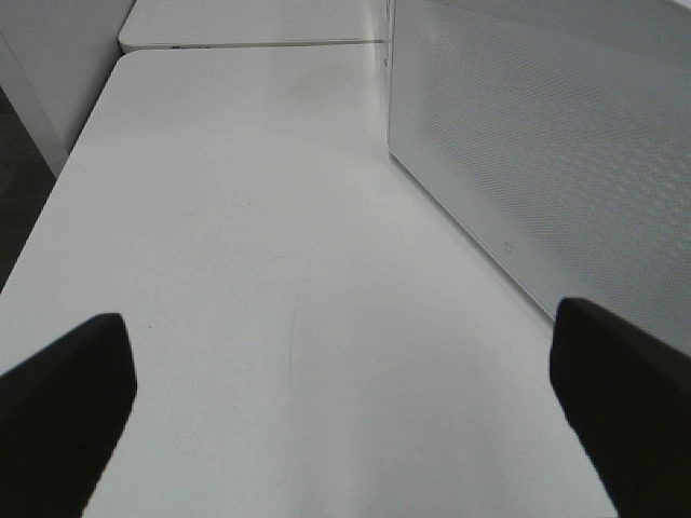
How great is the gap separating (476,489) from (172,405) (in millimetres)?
214

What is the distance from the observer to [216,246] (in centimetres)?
47.9

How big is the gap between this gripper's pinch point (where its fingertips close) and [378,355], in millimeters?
288

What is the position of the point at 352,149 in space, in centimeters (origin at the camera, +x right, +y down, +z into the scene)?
(1.0, -9.1, 56.1)

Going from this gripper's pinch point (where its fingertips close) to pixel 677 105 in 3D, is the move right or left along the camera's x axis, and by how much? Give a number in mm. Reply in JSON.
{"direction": "right", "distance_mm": 154}

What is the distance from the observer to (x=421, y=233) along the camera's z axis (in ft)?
1.573

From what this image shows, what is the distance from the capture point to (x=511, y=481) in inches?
13.37

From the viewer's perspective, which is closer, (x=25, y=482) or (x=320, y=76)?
(x=25, y=482)

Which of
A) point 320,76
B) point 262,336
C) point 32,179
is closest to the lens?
point 262,336

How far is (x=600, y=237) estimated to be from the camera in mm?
326

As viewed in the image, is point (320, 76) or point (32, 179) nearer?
point (320, 76)

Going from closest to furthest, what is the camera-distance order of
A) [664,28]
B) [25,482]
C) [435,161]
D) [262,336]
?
[25,482], [664,28], [262,336], [435,161]

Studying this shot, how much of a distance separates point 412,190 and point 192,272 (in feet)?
0.718

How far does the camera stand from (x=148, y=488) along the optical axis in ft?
1.137

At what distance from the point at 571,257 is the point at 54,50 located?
1.806ft

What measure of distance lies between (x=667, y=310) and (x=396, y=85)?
28.2cm

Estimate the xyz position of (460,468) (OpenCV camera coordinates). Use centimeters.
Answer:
(7.5, 15.1, 34.6)

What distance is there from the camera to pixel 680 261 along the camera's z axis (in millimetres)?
280

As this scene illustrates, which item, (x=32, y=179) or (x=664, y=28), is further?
(x=32, y=179)

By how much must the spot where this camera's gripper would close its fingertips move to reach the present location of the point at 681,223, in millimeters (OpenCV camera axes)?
(170, -38, 150)

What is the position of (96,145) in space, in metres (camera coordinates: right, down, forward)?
(-0.268, -0.098, 0.584)

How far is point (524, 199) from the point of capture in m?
0.379

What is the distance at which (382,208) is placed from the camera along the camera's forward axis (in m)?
0.502

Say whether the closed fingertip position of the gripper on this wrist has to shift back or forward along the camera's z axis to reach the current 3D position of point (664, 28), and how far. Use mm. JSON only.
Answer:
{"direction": "forward", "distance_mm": 117}

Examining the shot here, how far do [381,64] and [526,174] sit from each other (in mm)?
354

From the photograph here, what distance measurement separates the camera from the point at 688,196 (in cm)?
26.1

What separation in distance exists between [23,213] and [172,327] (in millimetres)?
1413
